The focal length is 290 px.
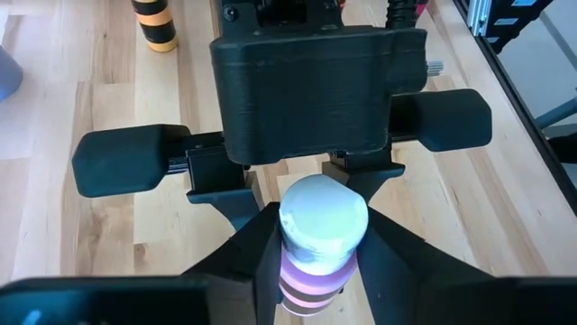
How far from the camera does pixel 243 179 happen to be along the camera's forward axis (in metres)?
0.13

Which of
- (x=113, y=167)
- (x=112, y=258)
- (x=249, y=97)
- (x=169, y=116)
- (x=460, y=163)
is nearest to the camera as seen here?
(x=249, y=97)

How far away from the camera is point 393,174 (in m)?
0.13

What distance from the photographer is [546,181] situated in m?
0.33

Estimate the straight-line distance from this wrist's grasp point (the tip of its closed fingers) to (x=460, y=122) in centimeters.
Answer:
7.8

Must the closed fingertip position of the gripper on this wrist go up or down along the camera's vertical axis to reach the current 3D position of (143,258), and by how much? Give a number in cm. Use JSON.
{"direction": "down", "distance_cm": 5.9}

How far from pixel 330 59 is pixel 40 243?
0.939 feet

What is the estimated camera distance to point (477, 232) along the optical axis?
0.963 ft

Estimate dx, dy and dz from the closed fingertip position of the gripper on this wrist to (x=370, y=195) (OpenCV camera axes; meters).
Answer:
(0.028, -0.004, 0.032)

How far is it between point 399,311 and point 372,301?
0.69 inches

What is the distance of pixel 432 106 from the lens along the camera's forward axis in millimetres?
131

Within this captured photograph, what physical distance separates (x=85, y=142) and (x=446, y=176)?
1.054ft

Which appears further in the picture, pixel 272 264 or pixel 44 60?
pixel 44 60

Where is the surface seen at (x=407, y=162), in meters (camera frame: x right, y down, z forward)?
(0.125, -0.003, 0.315)

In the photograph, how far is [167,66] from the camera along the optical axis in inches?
12.70

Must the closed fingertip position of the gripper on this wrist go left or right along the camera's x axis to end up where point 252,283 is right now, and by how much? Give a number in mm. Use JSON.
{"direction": "left", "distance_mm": 18}

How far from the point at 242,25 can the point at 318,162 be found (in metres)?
0.20

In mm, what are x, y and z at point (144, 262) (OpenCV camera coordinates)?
(-122, 81, 242)

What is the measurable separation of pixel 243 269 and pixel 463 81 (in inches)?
16.30

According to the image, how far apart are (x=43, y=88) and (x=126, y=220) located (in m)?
0.17

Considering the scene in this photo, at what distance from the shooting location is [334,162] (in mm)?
169

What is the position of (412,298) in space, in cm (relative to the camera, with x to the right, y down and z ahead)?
(2.6, 2.9, 6.3)

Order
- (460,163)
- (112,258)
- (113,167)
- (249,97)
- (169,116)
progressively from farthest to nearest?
(460,163), (169,116), (112,258), (113,167), (249,97)

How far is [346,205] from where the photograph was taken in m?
0.09

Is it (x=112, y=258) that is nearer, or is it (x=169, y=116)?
(x=112, y=258)

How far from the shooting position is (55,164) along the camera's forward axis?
263 mm

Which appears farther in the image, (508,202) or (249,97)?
(508,202)
